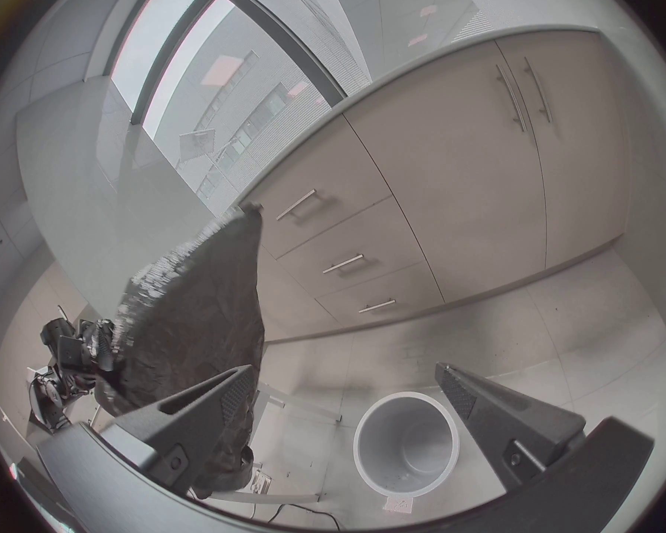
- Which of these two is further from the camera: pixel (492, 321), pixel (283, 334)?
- pixel (283, 334)
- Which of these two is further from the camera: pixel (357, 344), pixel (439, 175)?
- pixel (357, 344)
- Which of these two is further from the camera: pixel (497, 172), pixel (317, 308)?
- pixel (317, 308)
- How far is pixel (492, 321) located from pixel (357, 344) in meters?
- about 0.603 m
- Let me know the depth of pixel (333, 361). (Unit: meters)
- about 0.905 m
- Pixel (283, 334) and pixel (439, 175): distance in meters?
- about 1.051 m
